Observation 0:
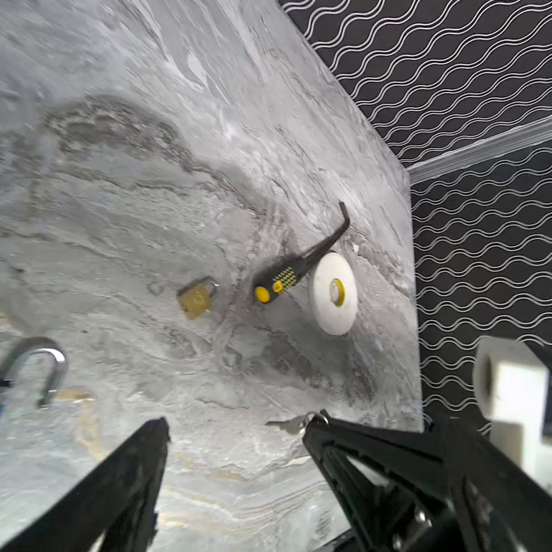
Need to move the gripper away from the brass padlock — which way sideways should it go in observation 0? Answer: right
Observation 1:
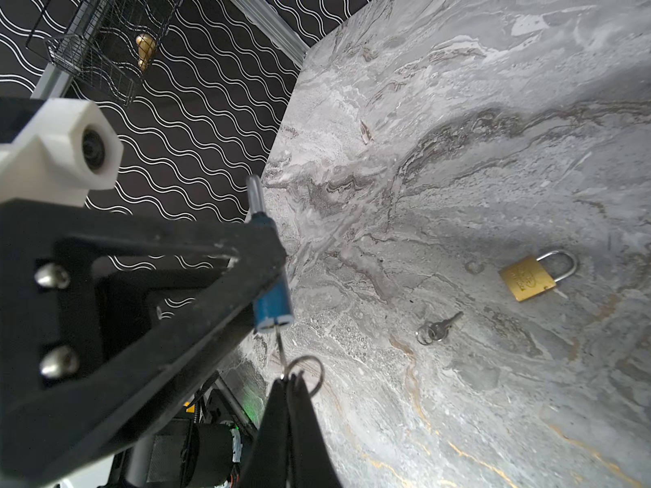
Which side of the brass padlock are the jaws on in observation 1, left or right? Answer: left
